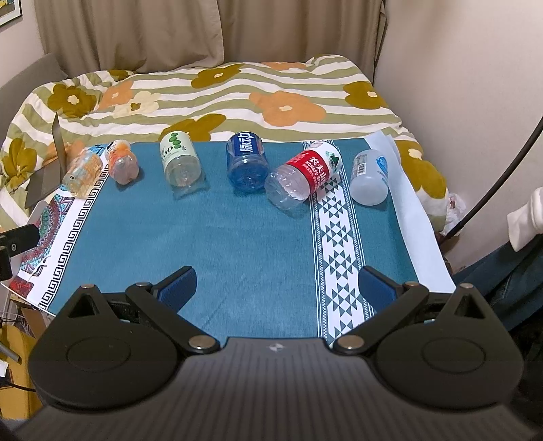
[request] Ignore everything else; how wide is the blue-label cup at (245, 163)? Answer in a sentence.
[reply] To grasp the blue-label cup at (245, 163), the gripper must open about 6.0cm.
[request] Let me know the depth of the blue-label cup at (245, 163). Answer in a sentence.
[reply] In camera coordinates, the blue-label cup at (245, 163) has a depth of 36.0cm.
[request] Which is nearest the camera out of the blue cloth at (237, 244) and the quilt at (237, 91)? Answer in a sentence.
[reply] Measured from the camera, the closer of the blue cloth at (237, 244) and the quilt at (237, 91) is the blue cloth.
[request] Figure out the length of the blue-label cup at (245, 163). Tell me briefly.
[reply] The length of the blue-label cup at (245, 163) is about 10.2cm.
